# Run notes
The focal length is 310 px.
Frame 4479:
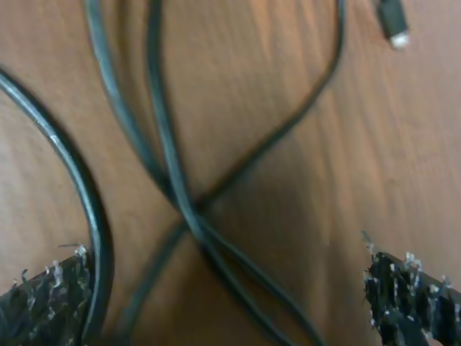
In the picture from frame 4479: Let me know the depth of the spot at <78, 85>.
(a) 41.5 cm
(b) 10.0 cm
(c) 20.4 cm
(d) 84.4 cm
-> b
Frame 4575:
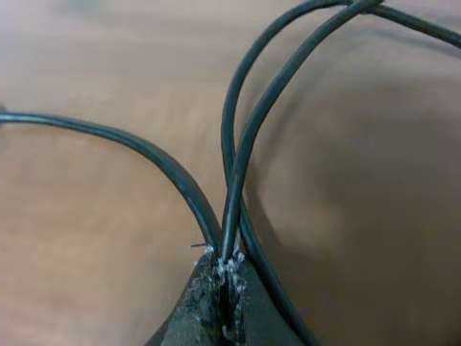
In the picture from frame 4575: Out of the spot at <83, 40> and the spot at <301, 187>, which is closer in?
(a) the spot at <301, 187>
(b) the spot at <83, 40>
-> a
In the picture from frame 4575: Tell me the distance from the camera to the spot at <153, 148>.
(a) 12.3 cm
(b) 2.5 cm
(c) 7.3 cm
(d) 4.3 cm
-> a
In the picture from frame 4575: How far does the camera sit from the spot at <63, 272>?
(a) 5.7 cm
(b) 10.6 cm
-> b
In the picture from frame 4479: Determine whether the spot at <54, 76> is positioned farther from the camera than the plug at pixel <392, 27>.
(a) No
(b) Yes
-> a
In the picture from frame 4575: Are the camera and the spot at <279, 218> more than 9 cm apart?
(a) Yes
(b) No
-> a
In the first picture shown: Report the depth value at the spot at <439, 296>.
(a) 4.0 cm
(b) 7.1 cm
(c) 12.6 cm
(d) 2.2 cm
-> b
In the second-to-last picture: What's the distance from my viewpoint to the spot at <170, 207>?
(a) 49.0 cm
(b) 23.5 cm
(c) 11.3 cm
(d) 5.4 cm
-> c
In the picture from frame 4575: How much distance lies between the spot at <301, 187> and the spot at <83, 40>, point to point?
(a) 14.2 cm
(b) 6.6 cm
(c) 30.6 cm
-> a
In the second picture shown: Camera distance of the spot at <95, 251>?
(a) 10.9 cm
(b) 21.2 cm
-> a
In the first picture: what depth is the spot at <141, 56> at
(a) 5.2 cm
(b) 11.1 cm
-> b
